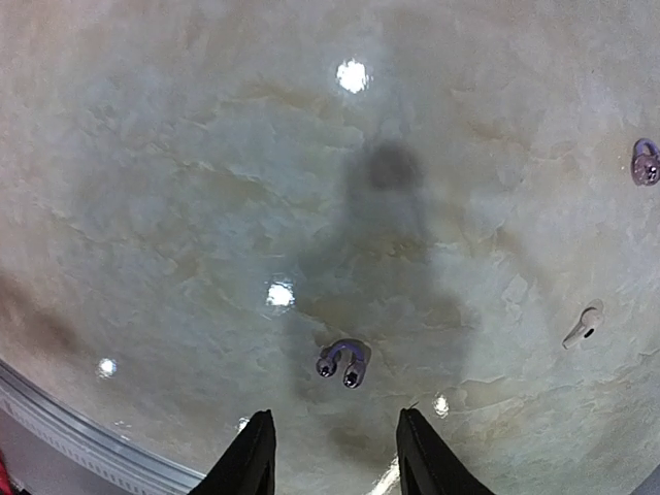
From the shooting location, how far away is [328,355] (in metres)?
0.20

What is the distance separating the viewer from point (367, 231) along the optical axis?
0.593ft

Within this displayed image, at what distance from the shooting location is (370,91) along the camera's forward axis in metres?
0.16

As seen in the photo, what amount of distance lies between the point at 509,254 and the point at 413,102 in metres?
0.10

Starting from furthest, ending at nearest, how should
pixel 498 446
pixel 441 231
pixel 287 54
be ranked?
1. pixel 498 446
2. pixel 441 231
3. pixel 287 54

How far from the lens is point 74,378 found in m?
0.25

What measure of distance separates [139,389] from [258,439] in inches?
8.83

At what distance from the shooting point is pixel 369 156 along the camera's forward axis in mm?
168

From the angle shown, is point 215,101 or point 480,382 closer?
point 215,101

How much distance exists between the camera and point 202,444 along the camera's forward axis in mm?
253

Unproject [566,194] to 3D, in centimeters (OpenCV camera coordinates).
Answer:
(12.9, -2.9, 16.3)

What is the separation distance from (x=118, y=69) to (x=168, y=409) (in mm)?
249

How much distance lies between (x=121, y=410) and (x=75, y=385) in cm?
5.4

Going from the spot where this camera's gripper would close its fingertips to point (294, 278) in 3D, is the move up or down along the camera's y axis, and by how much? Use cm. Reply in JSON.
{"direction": "up", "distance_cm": 3.5}

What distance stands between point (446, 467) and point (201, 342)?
7.46 inches

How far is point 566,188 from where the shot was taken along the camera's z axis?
0.16 metres

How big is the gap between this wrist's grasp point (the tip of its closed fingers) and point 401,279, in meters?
0.11

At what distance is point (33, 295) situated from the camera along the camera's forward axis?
225mm

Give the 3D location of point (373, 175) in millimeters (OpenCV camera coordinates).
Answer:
(21, -35, 171)

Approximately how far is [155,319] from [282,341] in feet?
0.29

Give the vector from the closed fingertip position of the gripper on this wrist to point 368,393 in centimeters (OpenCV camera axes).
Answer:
(2.3, 4.3, 12.2)

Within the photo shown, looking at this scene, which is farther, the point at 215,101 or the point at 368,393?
the point at 368,393

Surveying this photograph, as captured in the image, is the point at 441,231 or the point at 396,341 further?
the point at 396,341

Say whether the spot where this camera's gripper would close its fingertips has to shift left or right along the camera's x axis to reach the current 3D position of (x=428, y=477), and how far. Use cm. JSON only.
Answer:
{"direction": "right", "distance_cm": 1.9}

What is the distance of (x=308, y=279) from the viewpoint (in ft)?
0.63

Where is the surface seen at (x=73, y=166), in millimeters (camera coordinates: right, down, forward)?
(-169, -52, 184)

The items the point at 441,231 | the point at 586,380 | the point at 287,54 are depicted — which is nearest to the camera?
the point at 287,54
